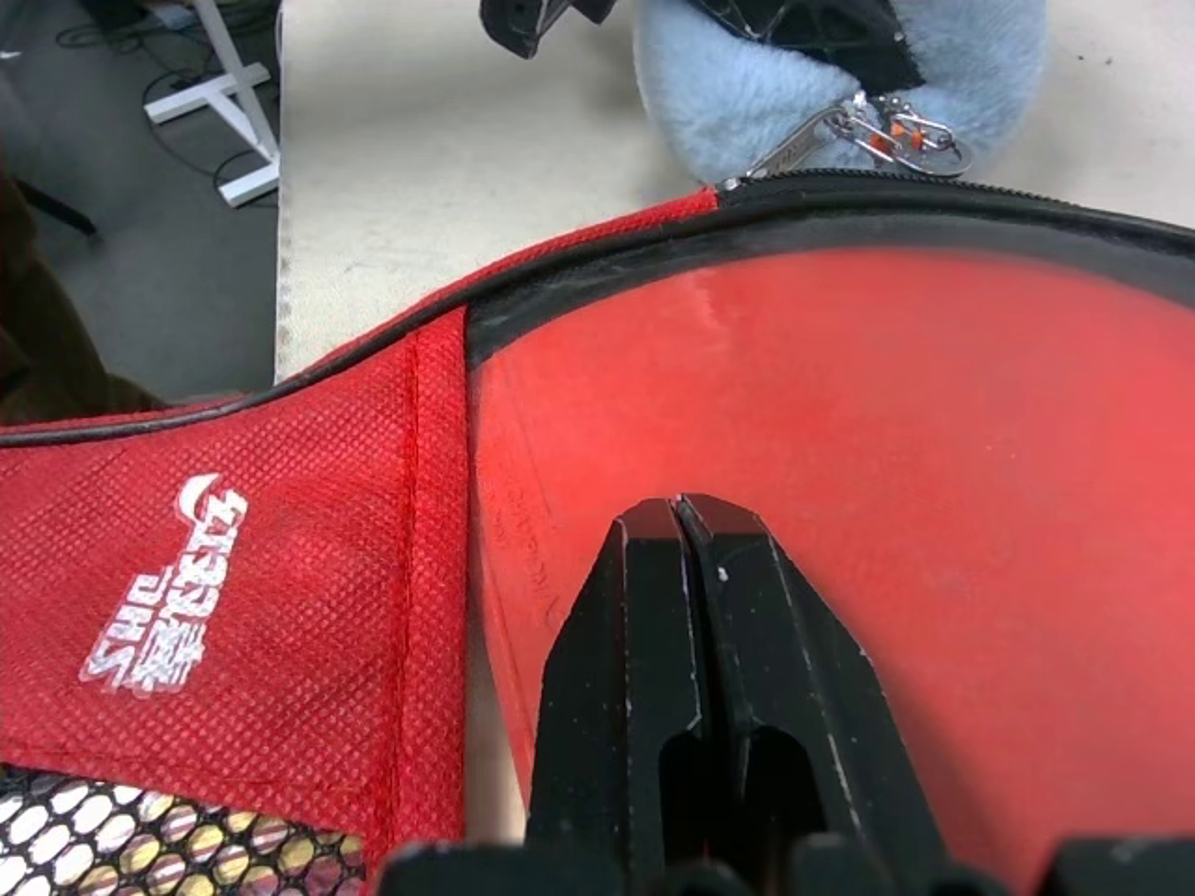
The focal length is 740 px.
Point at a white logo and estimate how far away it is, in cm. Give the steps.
Location: (146, 652)
Edge pixels: (128, 686), (235, 493)
Span in pixels = √((235 - 128)² + (686 - 493)²) = 221 px
True span ≈ 3.1 cm
Distance = focal length × true span / span in pixels = 740 × 3.1 / 221 = 10.4 cm
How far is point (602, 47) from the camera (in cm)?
22.3
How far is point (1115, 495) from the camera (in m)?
0.107
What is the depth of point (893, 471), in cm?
11.1
